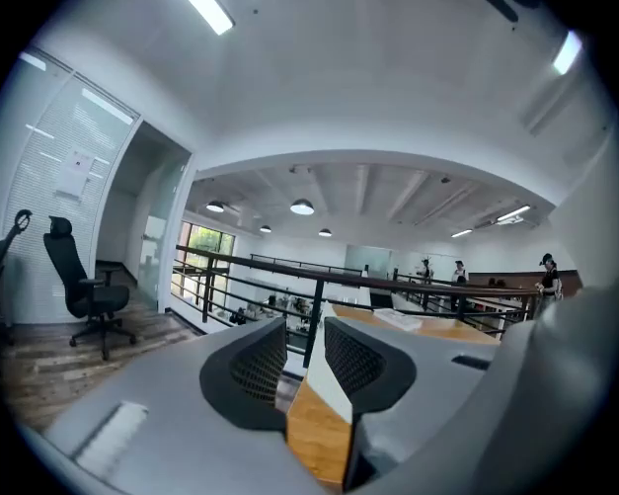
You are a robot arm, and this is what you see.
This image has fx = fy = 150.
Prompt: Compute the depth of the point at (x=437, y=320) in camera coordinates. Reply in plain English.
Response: The camera is separated from the point at (x=437, y=320) by 812 mm.

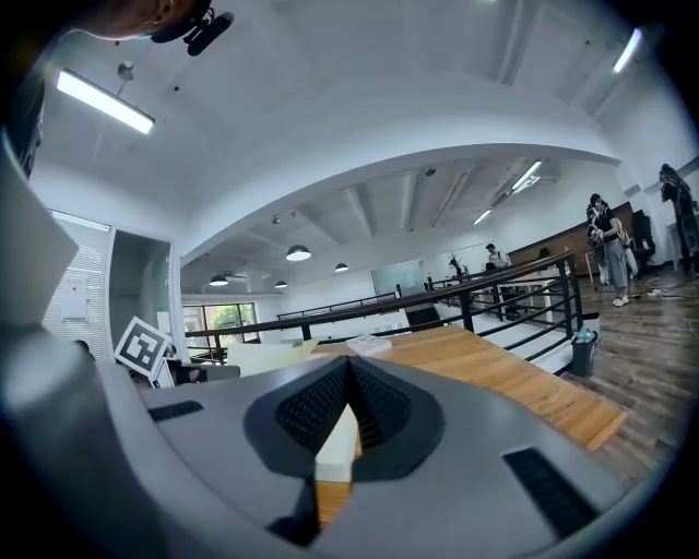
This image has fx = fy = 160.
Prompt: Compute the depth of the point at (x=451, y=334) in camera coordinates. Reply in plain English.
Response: The camera is separated from the point at (x=451, y=334) by 790 mm.

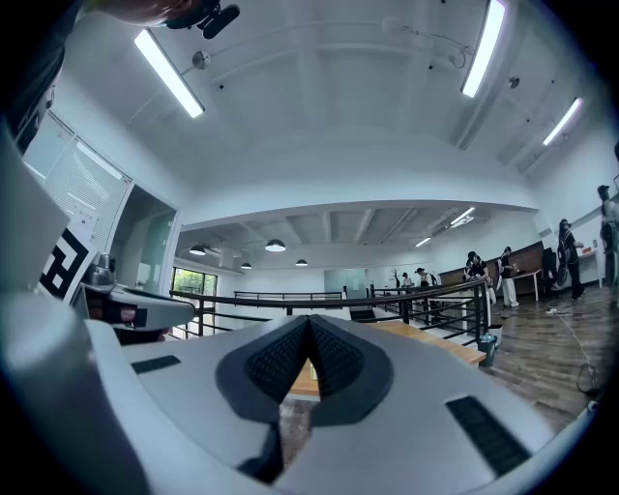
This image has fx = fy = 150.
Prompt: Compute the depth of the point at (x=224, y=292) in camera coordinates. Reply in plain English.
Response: The camera is separated from the point at (x=224, y=292) by 6523 mm.

